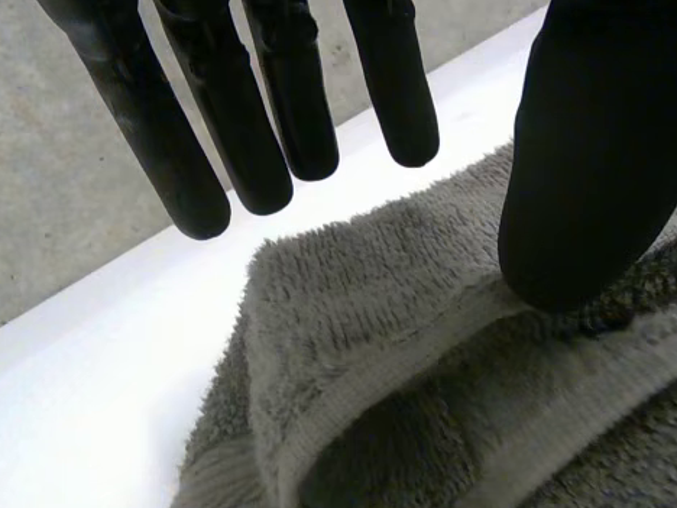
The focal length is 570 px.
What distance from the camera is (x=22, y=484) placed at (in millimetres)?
311

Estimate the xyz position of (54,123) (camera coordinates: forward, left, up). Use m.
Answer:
(0.527, 0.257, 0.118)

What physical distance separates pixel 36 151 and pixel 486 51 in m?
0.526

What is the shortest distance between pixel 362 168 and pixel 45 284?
1.024 ft

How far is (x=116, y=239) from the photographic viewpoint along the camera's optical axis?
0.565 m

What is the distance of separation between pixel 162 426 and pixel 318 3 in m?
0.506

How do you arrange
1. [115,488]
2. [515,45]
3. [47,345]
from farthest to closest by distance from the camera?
[515,45]
[47,345]
[115,488]

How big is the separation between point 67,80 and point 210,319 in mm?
294

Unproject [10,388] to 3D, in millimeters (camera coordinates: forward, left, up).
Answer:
(413, 232, -96)

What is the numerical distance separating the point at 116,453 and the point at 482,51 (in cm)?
63.2

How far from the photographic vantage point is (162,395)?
1.092 feet

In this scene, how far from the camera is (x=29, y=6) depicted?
507 mm

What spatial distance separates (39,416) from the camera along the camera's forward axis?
0.365 meters

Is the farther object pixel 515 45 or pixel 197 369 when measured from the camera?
pixel 515 45

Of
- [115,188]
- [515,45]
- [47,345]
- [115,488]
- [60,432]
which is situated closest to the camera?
[115,488]

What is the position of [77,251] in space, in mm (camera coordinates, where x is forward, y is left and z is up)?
(549, 246, 3)

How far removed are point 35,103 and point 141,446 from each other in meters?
0.360

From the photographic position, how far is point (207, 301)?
41.2 cm

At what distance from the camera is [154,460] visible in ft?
0.944

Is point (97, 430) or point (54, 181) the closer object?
point (97, 430)

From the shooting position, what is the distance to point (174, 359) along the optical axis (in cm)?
36.2

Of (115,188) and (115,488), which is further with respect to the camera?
(115,188)

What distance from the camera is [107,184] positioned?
55.6 cm
